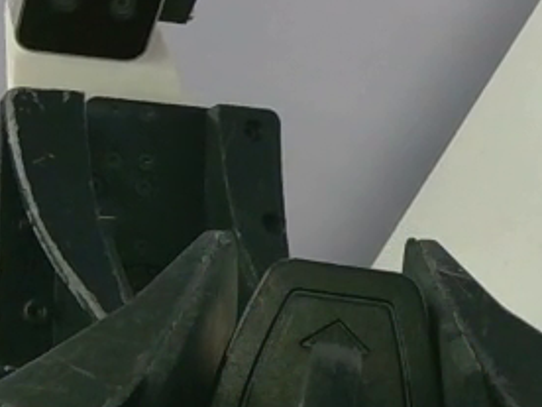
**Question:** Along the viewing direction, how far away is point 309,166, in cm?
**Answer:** 80.3cm

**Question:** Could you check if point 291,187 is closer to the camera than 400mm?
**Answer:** nope

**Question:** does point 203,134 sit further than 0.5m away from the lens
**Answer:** nope

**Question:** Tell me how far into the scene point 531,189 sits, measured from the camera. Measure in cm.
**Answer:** 66.3cm

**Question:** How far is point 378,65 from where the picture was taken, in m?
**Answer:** 0.794m

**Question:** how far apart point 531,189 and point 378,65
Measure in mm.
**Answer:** 206mm

